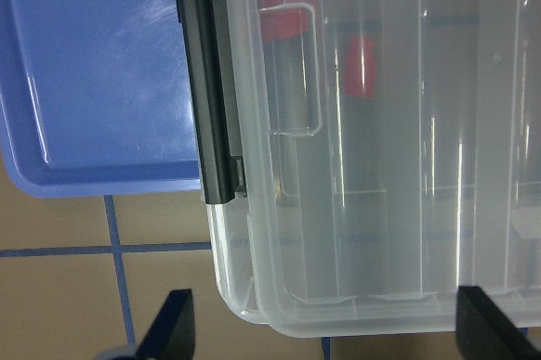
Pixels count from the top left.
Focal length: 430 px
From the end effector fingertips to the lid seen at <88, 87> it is 38.7 cm.
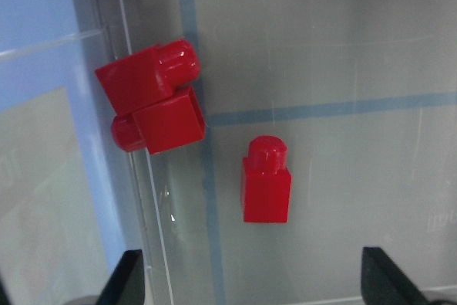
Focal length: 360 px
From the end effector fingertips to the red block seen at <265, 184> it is 8.2 cm.
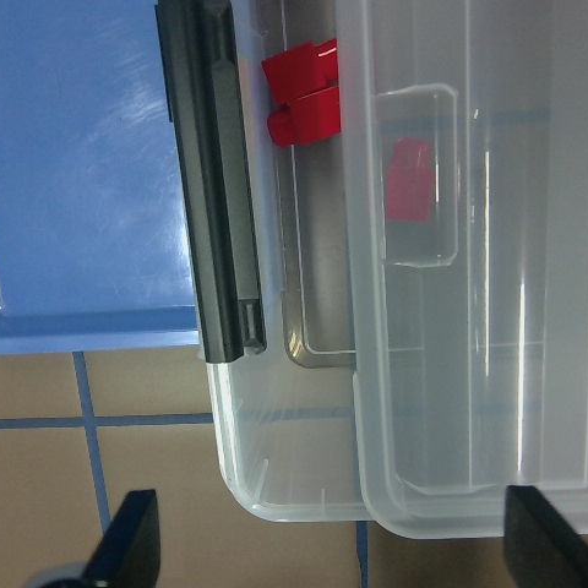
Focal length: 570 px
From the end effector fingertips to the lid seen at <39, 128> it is 39.6 cm.
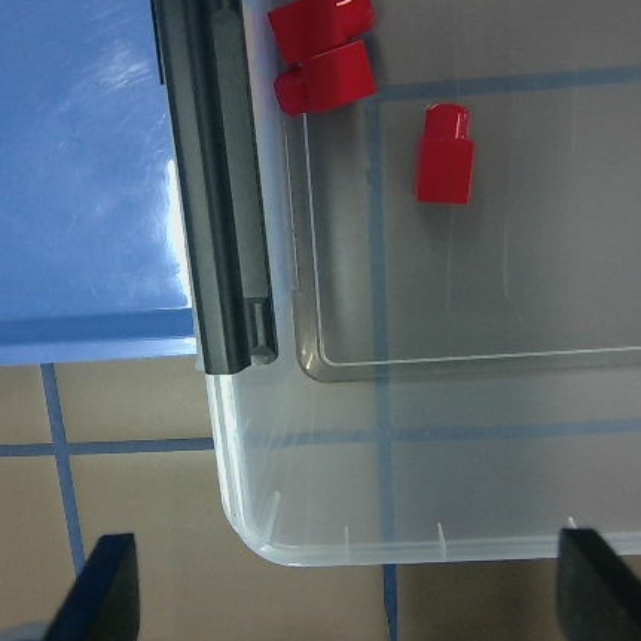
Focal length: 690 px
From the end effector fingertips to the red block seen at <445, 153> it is 29.1 cm.
